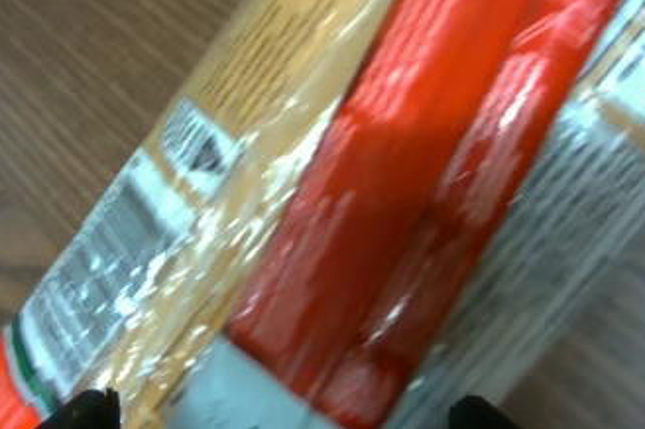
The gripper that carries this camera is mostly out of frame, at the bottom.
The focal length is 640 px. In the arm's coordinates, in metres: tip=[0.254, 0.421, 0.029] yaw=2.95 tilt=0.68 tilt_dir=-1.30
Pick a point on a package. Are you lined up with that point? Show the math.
Package: at (632, 144)
Spot straight below the gripper: (285, 426)
Error right in the image ~ 0.050 m
Error up in the image ~ 0.040 m
Image right, in the arm's axes = (cos(yaw), sin(yaw)) = (cos(2.95), sin(2.95)) = (-0.982, 0.190)
Image up, in the arm's axes = (-sin(yaw), cos(yaw)) = (-0.190, -0.982)
Move = error right * image right + error up * image up = 0.050 * (-0.982, 0.190) + 0.040 * (-0.190, -0.982) = (-0.057, -0.030) m
New position = tip + move = (0.254, 0.421) + (-0.057, -0.030) = (0.197, 0.391) m
Length of the move = sqrt((-0.057)**2 + (-0.030)**2) = 0.064 m
Lined up (within 0.02 m)? 0.064 >= 0.02, so no
